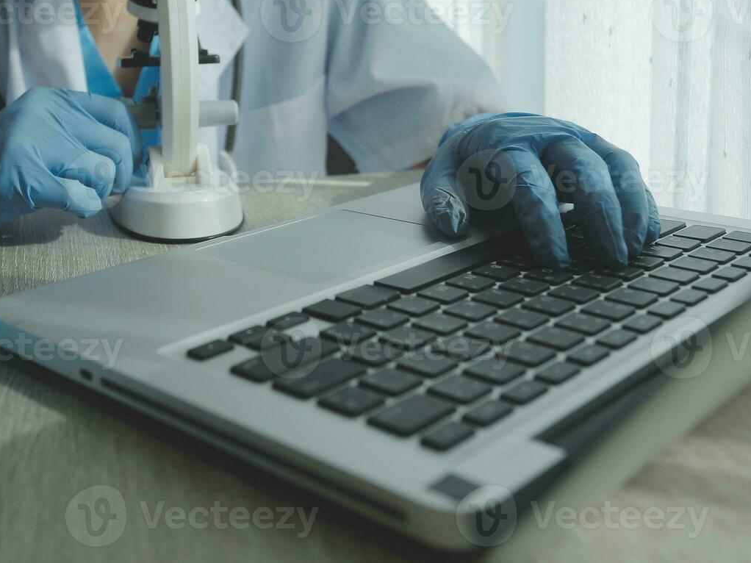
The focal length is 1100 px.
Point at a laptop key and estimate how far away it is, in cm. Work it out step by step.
Position in the image: (439, 267)
Endpoints: (376, 284), (493, 249)
Size in pixels = √((493 - 376)² + (284 - 249)²) = 122 px
Real size ≈ 5.2 cm
Depth = focal length · real size / size in pixels = 1100 · 5.2 / 122 = 46.9 cm
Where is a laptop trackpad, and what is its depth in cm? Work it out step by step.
Position in the image: (327, 245)
Endpoints: (200, 252), (448, 239)
Size in pixels = √((448 - 200)² + (252 - 239)²) = 248 px
Real size ≈ 11.6 cm
Depth = focal length · real size / size in pixels = 1100 · 11.6 / 248 = 51.5 cm
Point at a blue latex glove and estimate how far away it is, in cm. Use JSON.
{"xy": [20, 165], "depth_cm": 59.1}
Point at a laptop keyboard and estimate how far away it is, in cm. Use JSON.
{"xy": [483, 328], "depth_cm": 40.2}
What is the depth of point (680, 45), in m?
0.795
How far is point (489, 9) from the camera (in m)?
1.084
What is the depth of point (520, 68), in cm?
105.1
